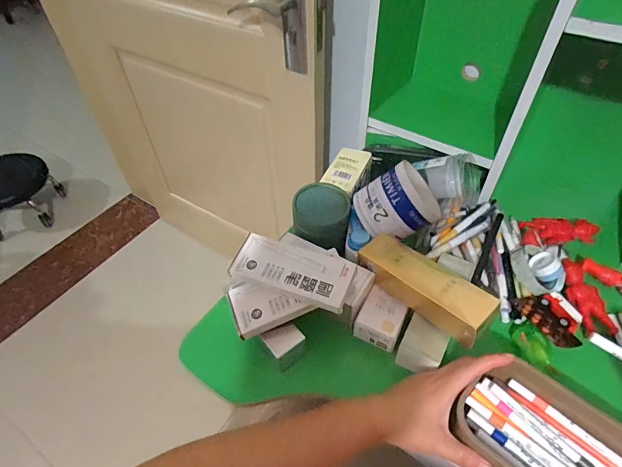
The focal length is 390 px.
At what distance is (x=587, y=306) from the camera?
0.511m

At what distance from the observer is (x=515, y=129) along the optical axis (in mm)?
540

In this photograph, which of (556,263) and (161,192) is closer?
(556,263)

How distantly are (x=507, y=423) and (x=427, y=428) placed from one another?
84 mm

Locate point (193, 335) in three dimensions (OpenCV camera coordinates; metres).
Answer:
(-0.153, 0.133, 0.504)

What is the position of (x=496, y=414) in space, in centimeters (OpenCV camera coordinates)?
(19.3, 18.9, 40.4)

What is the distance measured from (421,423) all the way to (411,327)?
0.115 m

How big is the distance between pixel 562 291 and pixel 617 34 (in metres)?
0.315

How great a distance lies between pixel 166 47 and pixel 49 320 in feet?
3.308

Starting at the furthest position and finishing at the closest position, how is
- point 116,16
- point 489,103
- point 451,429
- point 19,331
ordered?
1. point 19,331
2. point 116,16
3. point 489,103
4. point 451,429

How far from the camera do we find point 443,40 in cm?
70.5

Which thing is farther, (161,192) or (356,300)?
(161,192)

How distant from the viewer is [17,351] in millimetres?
1284

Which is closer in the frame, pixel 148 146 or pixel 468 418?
pixel 468 418

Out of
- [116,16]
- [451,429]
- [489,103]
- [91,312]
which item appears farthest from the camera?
[91,312]

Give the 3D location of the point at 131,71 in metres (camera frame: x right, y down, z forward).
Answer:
(-0.492, -0.443, 1.059)

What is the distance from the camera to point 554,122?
2.247 ft

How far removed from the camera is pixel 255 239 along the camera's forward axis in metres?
0.511

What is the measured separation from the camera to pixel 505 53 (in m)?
0.686

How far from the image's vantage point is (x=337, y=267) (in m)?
0.471

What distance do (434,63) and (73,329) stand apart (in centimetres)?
144.1

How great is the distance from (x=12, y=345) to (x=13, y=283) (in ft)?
0.720

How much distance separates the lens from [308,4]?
0.643m
